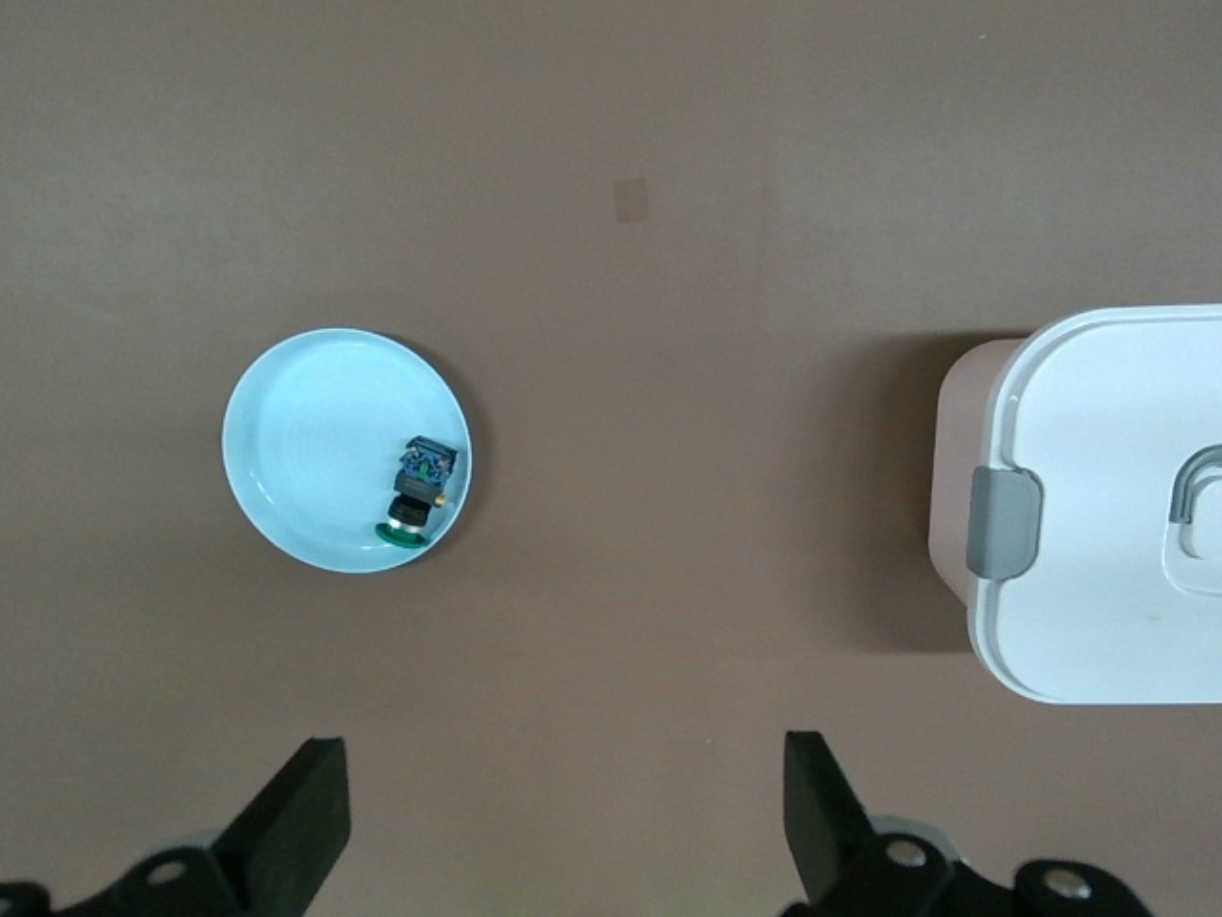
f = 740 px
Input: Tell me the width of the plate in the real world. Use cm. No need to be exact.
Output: approximately 19 centimeters
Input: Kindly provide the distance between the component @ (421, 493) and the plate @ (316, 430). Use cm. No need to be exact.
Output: approximately 10 centimeters
